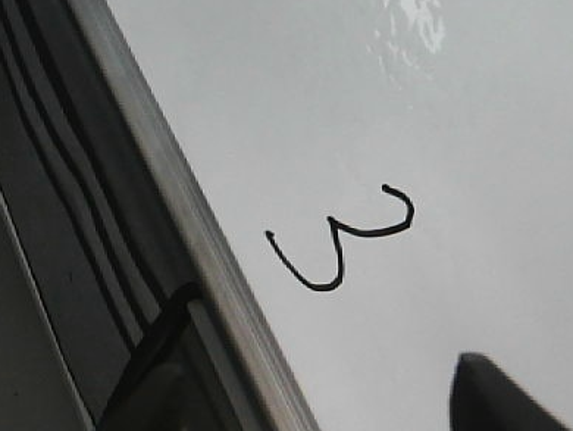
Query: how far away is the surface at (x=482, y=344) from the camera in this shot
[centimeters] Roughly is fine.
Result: From the lens, the surface at (x=482, y=344) is about 29 centimeters away.
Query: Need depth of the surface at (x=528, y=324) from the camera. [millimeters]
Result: The distance from the camera to the surface at (x=528, y=324) is 282 millimeters.
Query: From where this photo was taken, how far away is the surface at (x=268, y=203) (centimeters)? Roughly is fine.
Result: Relative to the camera, the surface at (x=268, y=203) sits at a depth of 35 centimeters.
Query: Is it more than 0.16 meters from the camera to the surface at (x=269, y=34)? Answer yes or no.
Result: Yes
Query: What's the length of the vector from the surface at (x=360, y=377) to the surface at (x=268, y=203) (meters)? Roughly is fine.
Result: Taking depth into account, the surface at (x=360, y=377) and the surface at (x=268, y=203) are 0.09 meters apart.
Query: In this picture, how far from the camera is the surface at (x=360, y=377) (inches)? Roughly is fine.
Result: In this image, the depth of the surface at (x=360, y=377) is roughly 12 inches.
